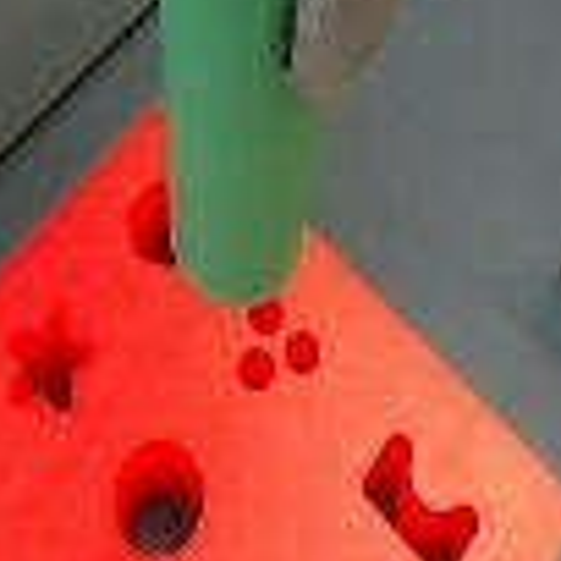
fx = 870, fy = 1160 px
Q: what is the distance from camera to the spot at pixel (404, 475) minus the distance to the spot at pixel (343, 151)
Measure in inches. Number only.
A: -4.1
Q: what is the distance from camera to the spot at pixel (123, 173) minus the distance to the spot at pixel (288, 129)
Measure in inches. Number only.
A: 9.3
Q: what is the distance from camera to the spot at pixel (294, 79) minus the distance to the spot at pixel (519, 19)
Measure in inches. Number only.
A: -14.6
